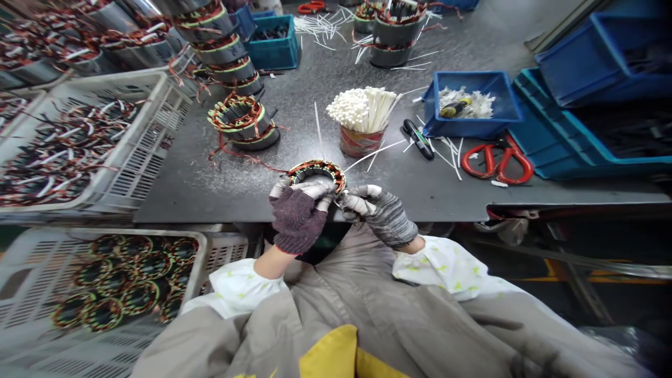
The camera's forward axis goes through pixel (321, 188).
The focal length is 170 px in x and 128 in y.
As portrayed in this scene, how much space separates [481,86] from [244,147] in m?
0.61

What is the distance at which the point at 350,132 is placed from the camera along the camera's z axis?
11.75 inches

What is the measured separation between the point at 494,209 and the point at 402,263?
501 millimetres

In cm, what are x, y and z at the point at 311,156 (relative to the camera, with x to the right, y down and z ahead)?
(-2.3, -10.1, 39.1)

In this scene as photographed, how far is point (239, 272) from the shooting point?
0.26 meters

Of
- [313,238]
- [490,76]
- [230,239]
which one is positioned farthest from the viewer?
[230,239]

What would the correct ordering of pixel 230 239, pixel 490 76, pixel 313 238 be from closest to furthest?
pixel 313 238, pixel 490 76, pixel 230 239

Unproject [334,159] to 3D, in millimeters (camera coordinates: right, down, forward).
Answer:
(30, -90, 383)

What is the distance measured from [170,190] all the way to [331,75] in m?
0.62

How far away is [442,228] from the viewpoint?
0.75 meters

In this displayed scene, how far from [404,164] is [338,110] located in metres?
0.20

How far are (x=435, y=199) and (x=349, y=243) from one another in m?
0.28

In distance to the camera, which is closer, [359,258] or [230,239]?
[359,258]

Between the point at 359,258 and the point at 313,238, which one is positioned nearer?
the point at 313,238

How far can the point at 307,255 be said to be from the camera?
530 millimetres

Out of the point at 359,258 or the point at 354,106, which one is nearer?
the point at 354,106

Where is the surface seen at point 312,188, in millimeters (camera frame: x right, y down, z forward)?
(-13, 0, 241)

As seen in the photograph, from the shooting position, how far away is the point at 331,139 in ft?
1.32

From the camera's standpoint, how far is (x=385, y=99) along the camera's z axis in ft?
0.92

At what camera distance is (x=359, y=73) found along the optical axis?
501 mm

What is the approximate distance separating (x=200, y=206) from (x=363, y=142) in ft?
1.27

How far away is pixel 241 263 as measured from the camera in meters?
0.28

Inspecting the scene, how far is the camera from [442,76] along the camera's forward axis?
0.39 m
